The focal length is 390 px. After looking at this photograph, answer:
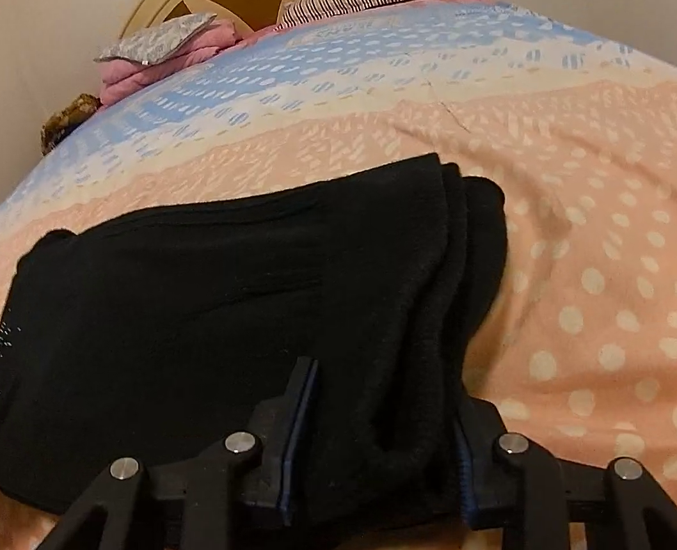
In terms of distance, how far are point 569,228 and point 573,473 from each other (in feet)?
0.40

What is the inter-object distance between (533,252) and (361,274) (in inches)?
3.17

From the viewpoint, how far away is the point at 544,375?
115 mm

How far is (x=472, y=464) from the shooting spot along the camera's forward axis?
0.225 feet

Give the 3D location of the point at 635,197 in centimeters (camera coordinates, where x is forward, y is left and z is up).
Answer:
(15.2, -14.6, 3.8)

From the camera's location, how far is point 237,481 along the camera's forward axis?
0.220 feet

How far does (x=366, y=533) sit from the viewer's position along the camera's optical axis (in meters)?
0.10

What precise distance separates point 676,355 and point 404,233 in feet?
0.36

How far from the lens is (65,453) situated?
10.8cm

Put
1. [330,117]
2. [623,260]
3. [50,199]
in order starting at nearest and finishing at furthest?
[623,260] → [330,117] → [50,199]

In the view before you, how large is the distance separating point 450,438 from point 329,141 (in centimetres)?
27.0

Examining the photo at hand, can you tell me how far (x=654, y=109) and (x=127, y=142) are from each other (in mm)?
739

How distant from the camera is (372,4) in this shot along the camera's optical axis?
1174 millimetres

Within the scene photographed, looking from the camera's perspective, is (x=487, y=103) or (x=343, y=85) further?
(x=343, y=85)

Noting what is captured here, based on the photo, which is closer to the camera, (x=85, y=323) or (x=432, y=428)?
(x=432, y=428)

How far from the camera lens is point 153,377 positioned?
0.12 metres

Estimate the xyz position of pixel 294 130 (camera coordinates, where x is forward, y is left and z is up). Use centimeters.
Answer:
(36.0, 4.4, 13.9)

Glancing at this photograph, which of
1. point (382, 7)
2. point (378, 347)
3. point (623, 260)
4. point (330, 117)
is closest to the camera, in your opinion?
point (378, 347)

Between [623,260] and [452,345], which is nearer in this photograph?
[452,345]

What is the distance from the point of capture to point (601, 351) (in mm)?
113

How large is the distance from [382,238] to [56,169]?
0.92 metres

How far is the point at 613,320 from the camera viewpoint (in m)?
0.12

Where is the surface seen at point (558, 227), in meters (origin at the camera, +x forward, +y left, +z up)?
(0.154, -0.097, 0.021)
